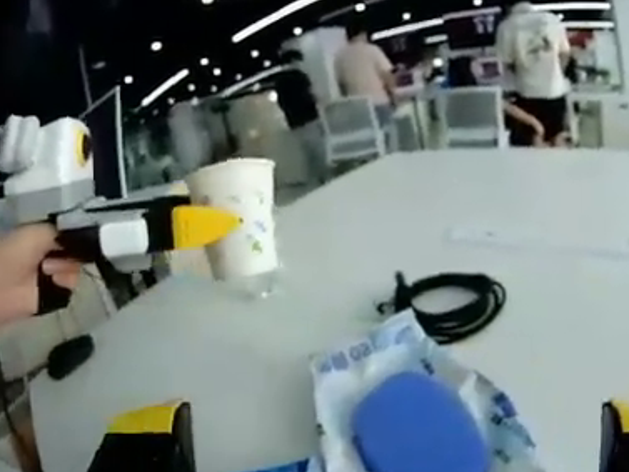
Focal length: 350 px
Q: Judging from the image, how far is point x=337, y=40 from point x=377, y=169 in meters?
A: About 3.02m.
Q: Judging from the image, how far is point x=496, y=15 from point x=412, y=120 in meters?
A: About 1.46m.
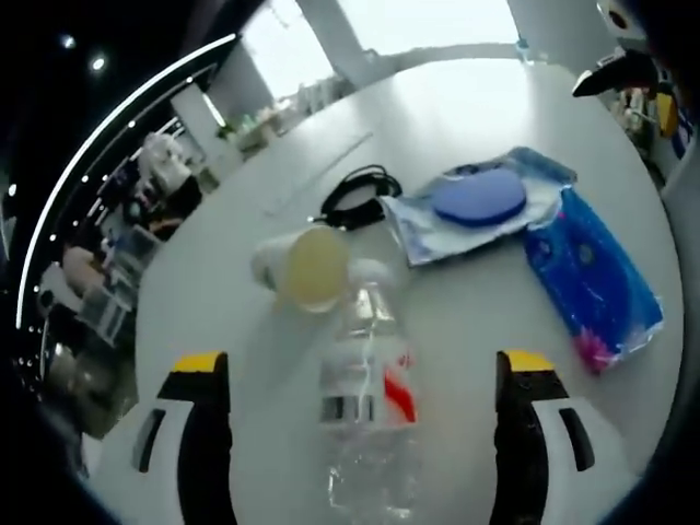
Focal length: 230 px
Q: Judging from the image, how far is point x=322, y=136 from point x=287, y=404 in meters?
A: About 0.64m.
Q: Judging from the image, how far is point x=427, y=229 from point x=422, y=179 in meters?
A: About 0.10m.
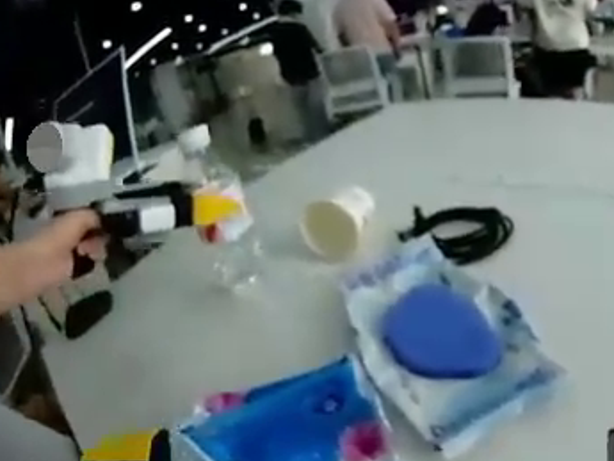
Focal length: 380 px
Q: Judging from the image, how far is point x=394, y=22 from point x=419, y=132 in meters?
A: About 2.60m.
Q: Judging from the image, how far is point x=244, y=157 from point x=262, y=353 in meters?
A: About 4.37m.
